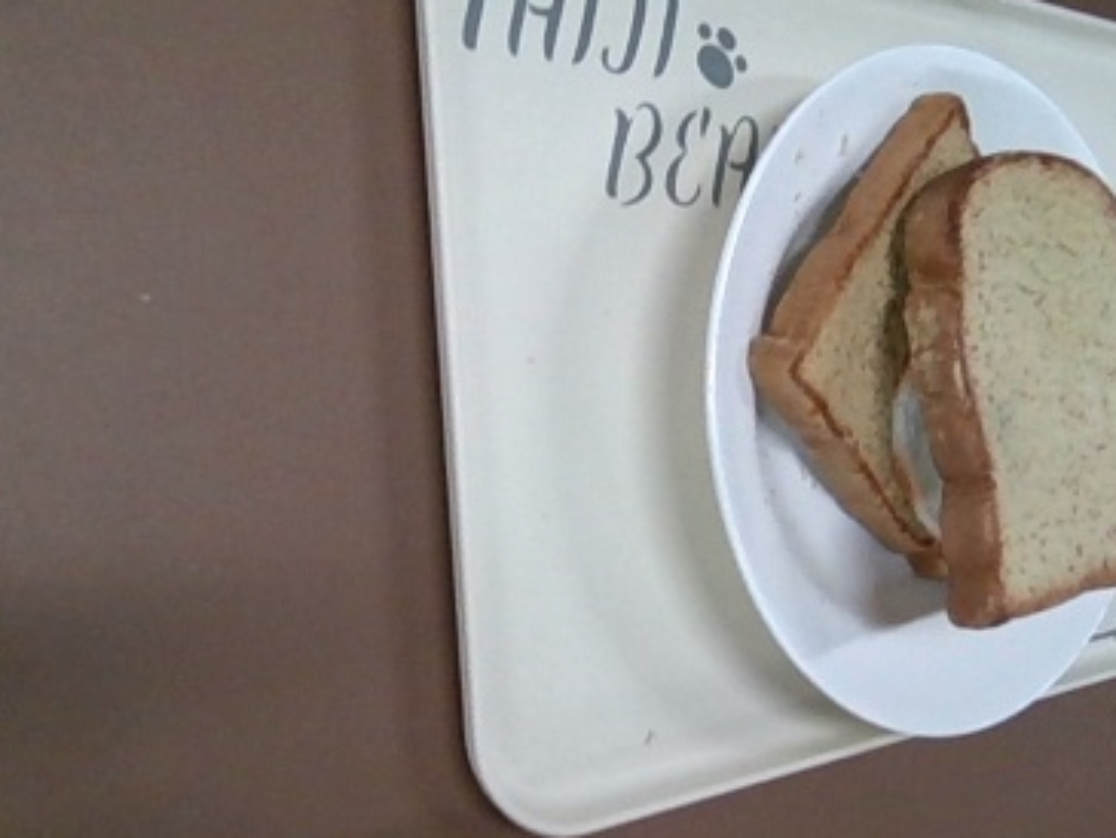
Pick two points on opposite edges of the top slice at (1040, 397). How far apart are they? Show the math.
True size: about 13.4 cm
Endpoints: (1000, 158), (1073, 595)
Size in pixels = sqrt((1073 - 1000)^2 + (595 - 158)^2) = 443 px
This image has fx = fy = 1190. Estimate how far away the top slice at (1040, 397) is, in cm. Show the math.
Distance from the camera = focal length * true size / size in pixels = 1190 * 13.4 / 443 = 36.0 cm
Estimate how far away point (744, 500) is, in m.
0.346
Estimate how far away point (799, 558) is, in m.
0.389
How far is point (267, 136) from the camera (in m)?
0.289
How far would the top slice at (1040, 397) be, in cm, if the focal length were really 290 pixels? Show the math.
Distance from the camera = focal length * true size / size in pixels = 290 * 13.4 / 443 = 8.8 cm
